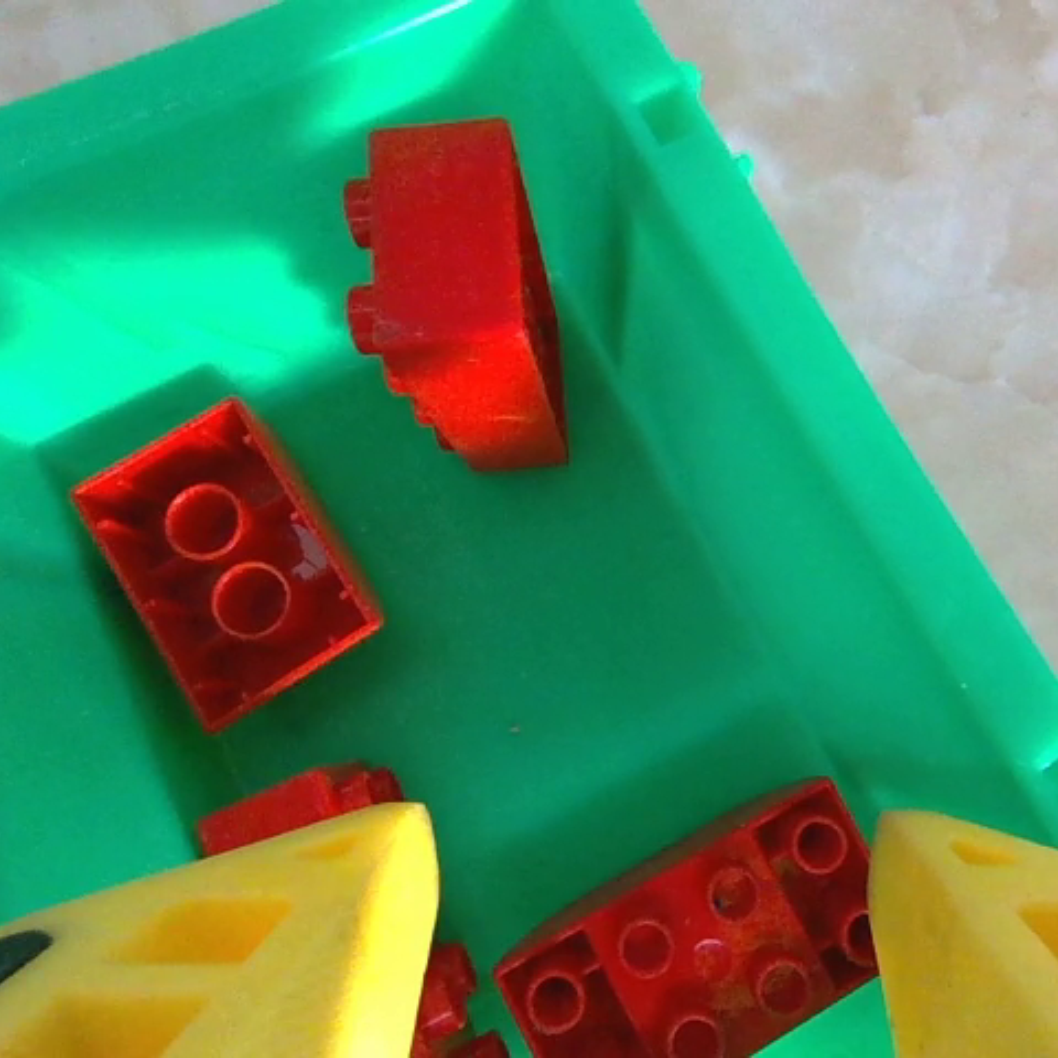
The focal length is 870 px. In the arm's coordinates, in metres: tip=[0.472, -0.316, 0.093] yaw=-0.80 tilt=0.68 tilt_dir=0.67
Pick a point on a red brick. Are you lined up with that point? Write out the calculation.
Red brick: pixel (697, 937)
Going straight down, the gripper lands at: (621, 800)
Error right in the picture ≈ 0.012 m
Error up in the picture ≈ -0.020 m
Picture right, in the arm's axes = (cos(yaw), sin(yaw)) = (cos(-0.80), sin(-0.80)) = (0.697, -0.717)
Picture up, in the arm's axes = (-sin(yaw), cos(yaw)) = (0.717, 0.697)
Move = error right · picture right + error up · picture up = 0.012 · (0.697, -0.717) + (-0.020) · (0.717, 0.697) = (-0.006, -0.023) m
Target = tip + move = (0.472, -0.316) + (-0.006, -0.023) = (0.466, -0.339) m
Distance to move = √((-0.006)² + (-0.023)²) = 0.024 m
Lined up (within 0.02 m)? 0.024 ≥ 0.02, so no
